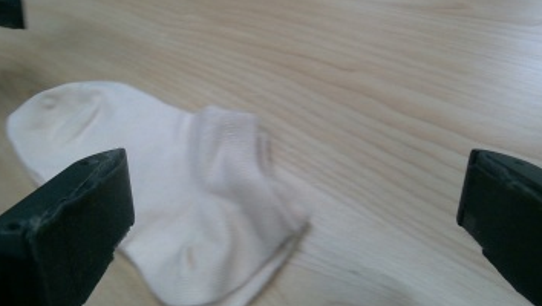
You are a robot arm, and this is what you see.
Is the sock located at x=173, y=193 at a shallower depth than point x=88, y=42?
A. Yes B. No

A. Yes

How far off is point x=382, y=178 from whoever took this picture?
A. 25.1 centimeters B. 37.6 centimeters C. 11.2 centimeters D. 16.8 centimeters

D. 16.8 centimeters

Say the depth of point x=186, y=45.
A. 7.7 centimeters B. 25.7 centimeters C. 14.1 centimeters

B. 25.7 centimeters

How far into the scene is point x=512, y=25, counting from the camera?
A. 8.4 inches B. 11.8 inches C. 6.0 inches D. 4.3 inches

A. 8.4 inches

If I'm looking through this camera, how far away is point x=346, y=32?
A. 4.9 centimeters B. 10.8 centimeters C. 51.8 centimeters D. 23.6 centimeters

D. 23.6 centimeters

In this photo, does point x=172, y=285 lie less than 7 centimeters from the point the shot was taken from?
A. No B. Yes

A. No

